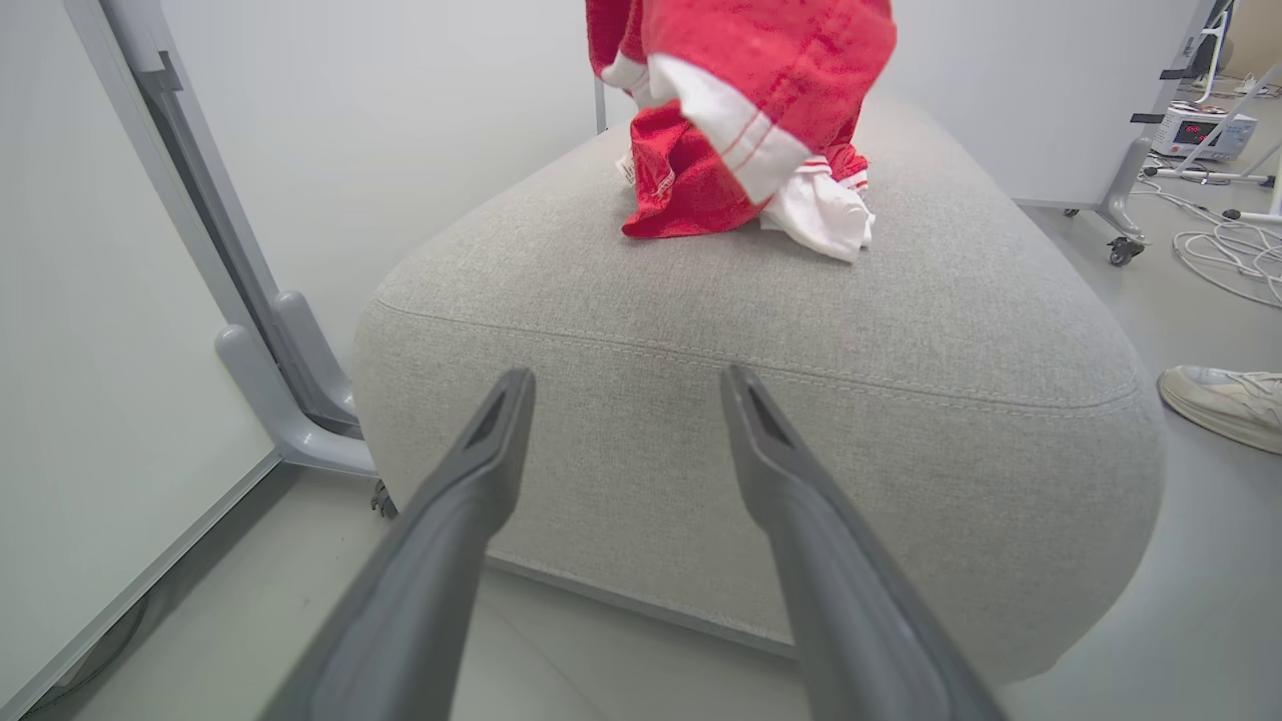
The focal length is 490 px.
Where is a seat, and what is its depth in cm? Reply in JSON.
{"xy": [760, 319], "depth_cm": 28.5}
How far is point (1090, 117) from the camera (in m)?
1.108
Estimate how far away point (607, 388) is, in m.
0.294
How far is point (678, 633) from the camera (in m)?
0.471
